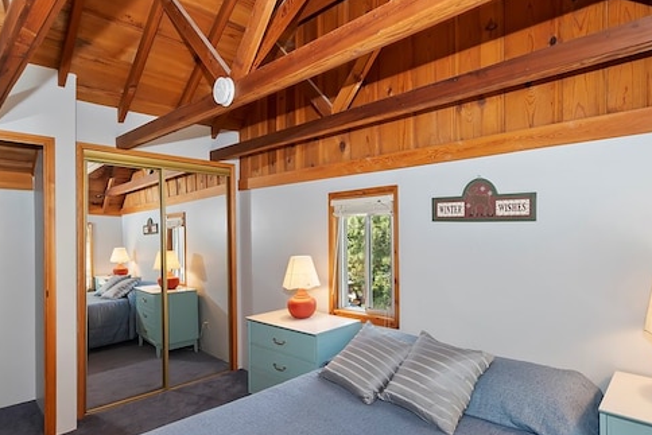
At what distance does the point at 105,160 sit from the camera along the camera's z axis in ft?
11.3

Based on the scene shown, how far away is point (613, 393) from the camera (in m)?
1.51

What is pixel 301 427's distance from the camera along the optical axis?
1719 mm

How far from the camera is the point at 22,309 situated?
363 cm

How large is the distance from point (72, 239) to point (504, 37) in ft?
11.3

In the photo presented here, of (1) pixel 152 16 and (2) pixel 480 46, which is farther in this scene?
(1) pixel 152 16

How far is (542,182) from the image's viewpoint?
200 centimetres

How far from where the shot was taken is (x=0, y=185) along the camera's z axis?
3586mm

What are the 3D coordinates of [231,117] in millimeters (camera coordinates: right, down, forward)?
(-966, -1037, 4013)

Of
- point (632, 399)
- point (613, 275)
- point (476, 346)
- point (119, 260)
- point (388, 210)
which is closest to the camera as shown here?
point (632, 399)

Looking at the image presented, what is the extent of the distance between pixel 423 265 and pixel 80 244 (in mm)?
2791

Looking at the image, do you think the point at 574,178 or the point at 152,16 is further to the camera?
the point at 152,16

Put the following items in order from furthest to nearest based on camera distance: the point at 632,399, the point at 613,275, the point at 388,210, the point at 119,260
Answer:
1. the point at 119,260
2. the point at 388,210
3. the point at 613,275
4. the point at 632,399

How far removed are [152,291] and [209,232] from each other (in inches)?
30.7

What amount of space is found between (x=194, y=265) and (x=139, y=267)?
19.3 inches

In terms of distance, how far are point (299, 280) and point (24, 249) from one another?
2586 mm

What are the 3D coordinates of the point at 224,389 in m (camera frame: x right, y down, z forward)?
(-0.94, 1.64, 3.56)

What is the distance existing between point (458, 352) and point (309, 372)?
111cm

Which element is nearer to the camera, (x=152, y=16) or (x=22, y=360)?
(x=152, y=16)

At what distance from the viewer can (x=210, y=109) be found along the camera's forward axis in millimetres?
2177

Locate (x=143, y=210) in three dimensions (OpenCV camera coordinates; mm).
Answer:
(-1688, -55, 3662)

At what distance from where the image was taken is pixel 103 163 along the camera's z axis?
3.44m

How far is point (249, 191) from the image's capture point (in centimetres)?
413
